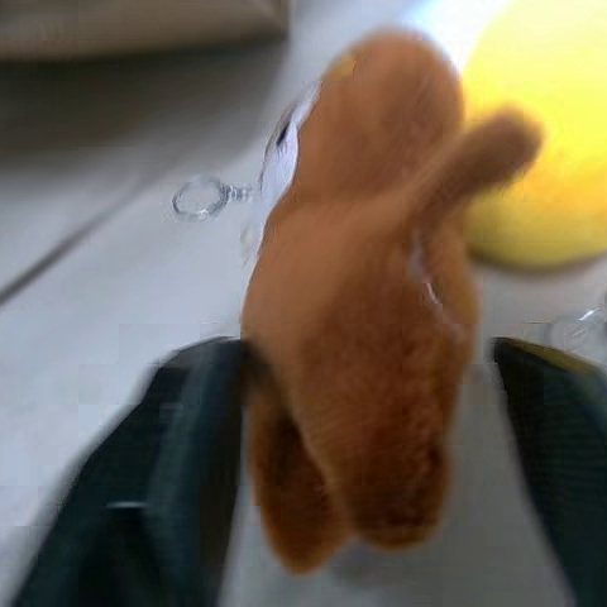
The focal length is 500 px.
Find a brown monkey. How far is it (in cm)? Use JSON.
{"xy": [359, 316], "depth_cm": 7.2}
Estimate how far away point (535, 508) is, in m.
0.08
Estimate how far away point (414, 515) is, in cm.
7.0
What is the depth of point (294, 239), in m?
0.09
